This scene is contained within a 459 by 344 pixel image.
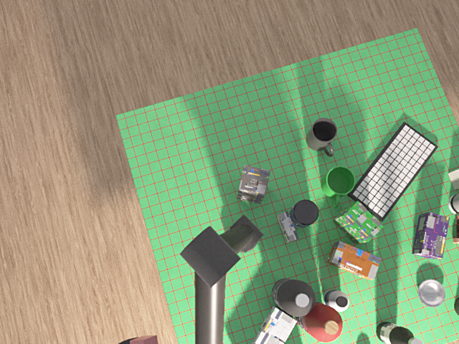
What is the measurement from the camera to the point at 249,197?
138.5cm

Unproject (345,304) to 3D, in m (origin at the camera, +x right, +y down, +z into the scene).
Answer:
(0.312, 0.357, 1.287)

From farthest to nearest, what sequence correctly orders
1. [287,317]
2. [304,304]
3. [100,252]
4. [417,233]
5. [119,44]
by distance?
1. [119,44]
2. [100,252]
3. [417,233]
4. [287,317]
5. [304,304]

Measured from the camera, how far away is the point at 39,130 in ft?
7.325

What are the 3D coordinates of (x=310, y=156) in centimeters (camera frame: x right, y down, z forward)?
(25.3, -4.8, 149.4)

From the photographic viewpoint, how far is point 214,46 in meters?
2.319

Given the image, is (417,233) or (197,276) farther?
(417,233)

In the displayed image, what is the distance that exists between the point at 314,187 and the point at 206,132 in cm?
37.9

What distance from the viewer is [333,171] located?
1469 millimetres

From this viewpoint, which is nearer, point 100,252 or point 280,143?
point 280,143

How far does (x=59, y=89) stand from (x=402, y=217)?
1655 mm

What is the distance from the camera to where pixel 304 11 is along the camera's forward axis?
2358 millimetres

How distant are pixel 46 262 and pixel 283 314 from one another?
1.236m

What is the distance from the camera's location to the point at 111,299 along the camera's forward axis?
2.084m

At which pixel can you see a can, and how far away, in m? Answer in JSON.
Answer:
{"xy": [304, 213], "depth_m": 1.349}

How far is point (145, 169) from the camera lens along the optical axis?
1484 mm

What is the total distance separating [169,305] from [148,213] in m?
0.282

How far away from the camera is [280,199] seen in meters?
1.467

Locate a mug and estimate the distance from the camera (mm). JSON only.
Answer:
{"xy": [323, 133], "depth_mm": 1505}
